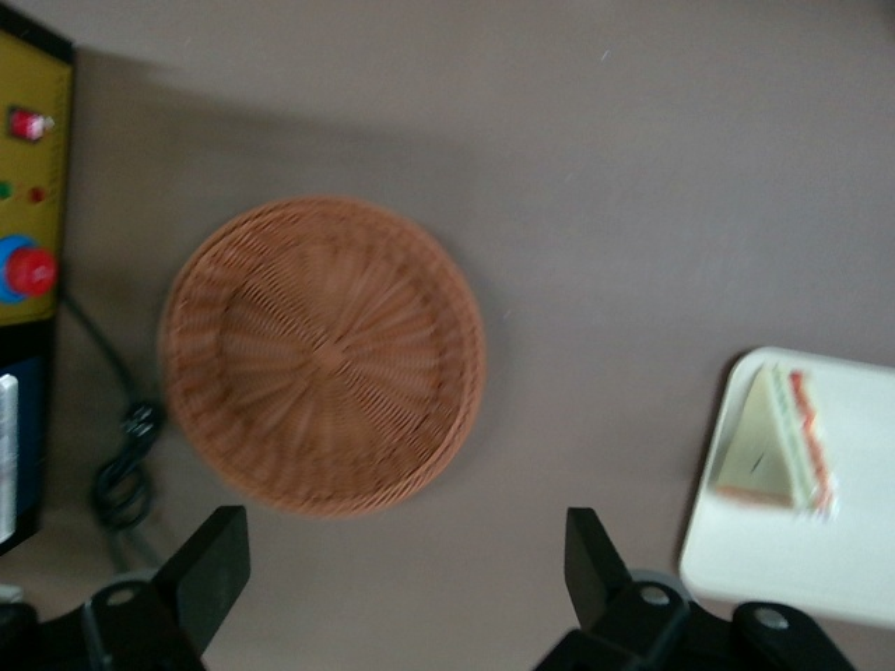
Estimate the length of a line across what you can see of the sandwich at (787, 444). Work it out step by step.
Real size: about 13.4 cm
Edge pixels: (769, 505), (807, 381)
Apparent size = sqrt((807 - 769)^2 + (505 - 381)^2) = 130 px
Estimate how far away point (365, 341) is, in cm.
52.6
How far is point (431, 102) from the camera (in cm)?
50.5
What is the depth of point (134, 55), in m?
0.500
